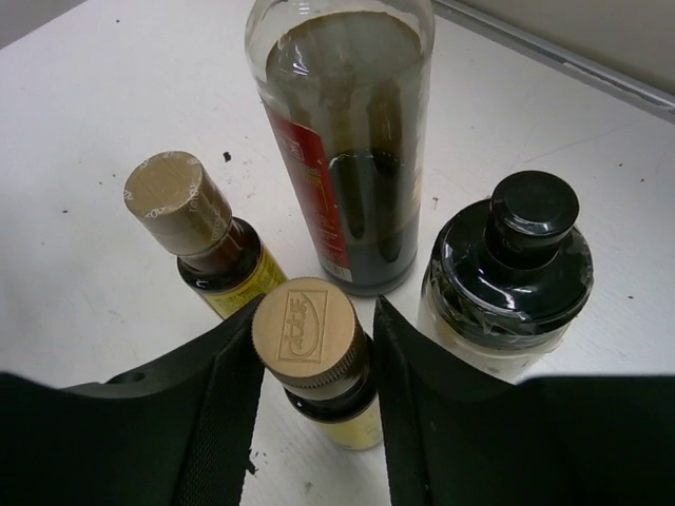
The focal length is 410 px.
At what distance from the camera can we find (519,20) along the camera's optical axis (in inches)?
15.57

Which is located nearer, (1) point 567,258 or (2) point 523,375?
(1) point 567,258

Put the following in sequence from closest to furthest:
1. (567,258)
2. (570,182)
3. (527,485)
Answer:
(527,485), (567,258), (570,182)

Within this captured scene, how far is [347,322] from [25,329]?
29.5 centimetres

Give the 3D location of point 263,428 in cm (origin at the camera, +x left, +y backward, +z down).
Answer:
(4.4, -24.0, 9.9)

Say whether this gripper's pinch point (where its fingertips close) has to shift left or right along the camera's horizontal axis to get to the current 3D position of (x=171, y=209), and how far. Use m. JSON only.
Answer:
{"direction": "left", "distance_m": 0.046}

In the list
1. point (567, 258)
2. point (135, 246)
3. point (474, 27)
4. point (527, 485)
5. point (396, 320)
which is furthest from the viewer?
point (474, 27)

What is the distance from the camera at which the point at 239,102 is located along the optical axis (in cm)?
37.4

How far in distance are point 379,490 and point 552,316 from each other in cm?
13.9

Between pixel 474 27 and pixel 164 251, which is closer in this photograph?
pixel 164 251

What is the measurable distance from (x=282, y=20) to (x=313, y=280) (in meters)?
0.083

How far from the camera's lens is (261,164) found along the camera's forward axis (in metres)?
0.336

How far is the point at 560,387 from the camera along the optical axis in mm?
34

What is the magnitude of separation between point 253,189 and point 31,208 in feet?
0.646

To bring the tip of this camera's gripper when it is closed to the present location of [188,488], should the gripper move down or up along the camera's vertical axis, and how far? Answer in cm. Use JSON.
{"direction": "down", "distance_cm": 2.3}

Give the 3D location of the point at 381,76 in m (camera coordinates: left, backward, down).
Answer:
(-0.014, -0.130, -0.058)

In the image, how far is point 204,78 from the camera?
1.305 ft

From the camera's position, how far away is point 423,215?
0.294 metres

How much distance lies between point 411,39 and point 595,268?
0.665ft

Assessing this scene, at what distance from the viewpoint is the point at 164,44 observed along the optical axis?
17.06 inches

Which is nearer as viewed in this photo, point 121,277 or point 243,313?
point 243,313

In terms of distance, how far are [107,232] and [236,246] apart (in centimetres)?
21.4

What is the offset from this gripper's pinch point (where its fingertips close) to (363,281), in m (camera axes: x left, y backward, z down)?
(-0.021, -0.096, -0.003)

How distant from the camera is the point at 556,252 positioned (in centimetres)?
13.6

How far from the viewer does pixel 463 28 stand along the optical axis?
38.2 centimetres

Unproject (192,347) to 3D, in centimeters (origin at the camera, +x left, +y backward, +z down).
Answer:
(3.4, -9.6, 2.0)

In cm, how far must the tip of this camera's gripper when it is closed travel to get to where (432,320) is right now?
6.1
